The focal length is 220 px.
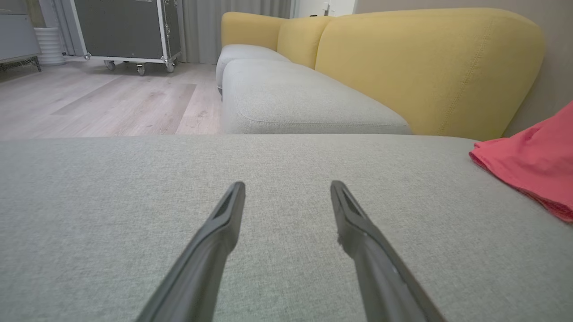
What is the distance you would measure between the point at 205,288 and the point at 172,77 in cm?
261.8

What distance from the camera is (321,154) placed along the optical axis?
1.004 ft

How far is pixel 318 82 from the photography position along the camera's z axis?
0.846 m

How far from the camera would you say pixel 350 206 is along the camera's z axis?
9.0cm

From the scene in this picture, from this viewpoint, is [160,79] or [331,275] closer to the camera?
[331,275]

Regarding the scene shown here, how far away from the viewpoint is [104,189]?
7.73 inches

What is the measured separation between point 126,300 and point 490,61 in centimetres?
83.5

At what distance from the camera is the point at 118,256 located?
0.470ft

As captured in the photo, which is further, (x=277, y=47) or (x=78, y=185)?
(x=277, y=47)

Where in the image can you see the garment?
[532, 165]

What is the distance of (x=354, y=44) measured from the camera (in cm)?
104.8

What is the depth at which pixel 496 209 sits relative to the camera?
239 millimetres

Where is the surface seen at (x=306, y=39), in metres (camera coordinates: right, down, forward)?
(0.149, -0.979, 1.619)

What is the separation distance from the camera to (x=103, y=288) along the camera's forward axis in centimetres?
12.6

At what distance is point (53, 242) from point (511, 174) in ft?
1.679

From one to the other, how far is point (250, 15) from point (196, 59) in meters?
1.177

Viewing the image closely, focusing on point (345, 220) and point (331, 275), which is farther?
point (331, 275)

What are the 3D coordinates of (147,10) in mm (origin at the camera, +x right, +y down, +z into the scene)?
(-1224, -1403, 1848)

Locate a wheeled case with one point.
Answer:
(125, 31)
